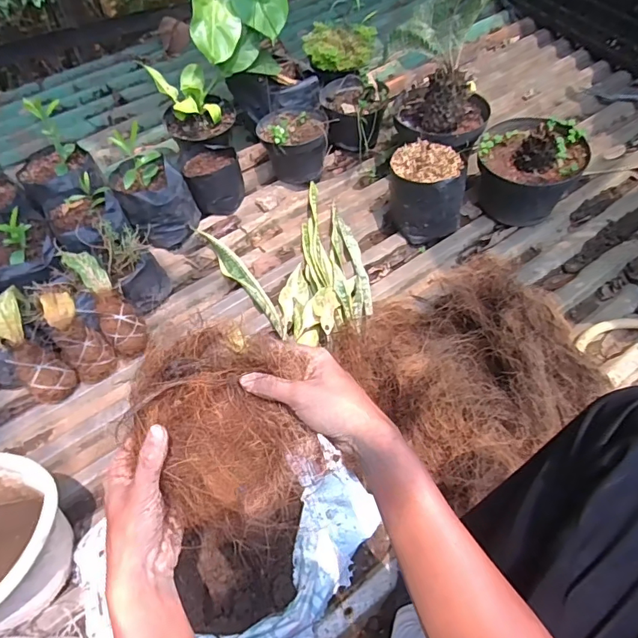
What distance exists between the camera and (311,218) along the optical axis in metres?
1.070

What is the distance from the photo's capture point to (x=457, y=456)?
0.666 m

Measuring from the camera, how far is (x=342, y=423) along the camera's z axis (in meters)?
0.400

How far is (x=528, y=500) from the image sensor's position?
41.5cm

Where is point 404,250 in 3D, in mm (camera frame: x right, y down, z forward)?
(192, -153, 1029)

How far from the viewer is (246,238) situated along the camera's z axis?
1077 mm

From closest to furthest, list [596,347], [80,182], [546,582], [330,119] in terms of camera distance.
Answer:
[546,582], [596,347], [80,182], [330,119]

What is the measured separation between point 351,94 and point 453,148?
15.16 inches

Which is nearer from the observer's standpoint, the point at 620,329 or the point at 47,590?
the point at 47,590

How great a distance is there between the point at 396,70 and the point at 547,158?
0.712 meters

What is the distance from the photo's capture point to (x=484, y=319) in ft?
2.592

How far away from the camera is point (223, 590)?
2.102ft

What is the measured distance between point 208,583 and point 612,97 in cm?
154.0

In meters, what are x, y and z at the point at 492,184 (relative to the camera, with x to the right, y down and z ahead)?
(0.383, -0.297, 1.011)

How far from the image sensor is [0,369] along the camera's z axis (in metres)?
0.826

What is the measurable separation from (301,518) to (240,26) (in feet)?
3.297

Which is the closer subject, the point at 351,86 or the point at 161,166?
the point at 161,166

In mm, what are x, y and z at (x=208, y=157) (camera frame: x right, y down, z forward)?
(-261, -379, 1078)

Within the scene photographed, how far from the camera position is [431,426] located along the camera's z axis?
0.663 m

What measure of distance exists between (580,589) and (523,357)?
40.3cm

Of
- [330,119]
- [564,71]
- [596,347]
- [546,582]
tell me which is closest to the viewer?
[546,582]

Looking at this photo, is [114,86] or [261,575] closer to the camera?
[261,575]

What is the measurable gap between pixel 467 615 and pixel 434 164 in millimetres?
827
